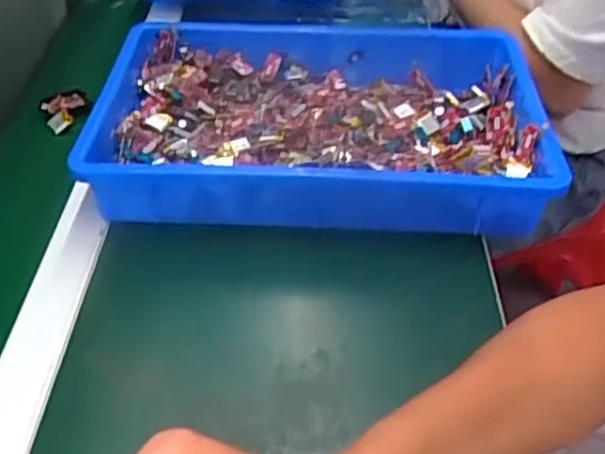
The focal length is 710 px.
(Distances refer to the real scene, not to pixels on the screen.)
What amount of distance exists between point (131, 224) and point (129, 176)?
55 millimetres

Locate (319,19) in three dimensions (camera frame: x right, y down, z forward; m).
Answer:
(0.020, -0.236, 0.811)

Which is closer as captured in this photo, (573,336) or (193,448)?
(193,448)

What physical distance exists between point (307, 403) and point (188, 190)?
0.614 feet

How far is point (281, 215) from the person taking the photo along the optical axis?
21.71 inches

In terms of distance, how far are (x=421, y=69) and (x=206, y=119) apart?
0.214m

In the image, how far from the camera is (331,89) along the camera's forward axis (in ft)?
2.128

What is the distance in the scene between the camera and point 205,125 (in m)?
0.612

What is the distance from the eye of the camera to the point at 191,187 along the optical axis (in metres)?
0.529

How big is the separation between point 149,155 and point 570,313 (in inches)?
13.59

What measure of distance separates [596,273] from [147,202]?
0.810m

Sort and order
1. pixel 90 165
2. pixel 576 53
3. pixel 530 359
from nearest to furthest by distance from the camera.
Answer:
pixel 530 359, pixel 90 165, pixel 576 53

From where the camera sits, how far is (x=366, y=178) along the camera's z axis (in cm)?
51.8

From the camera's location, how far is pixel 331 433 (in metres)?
0.426

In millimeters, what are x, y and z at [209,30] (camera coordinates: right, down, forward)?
(-90, -192, 696)

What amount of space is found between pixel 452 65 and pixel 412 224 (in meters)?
0.224

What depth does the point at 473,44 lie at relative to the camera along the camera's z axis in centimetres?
69.6

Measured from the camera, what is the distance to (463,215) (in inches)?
21.17

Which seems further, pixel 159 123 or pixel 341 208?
pixel 159 123

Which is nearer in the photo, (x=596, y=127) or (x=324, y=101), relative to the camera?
(x=324, y=101)

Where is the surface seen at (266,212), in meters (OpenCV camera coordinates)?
(-0.028, -0.011, 0.551)

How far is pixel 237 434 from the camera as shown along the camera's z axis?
424mm

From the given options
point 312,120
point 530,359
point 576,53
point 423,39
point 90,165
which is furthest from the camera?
point 576,53
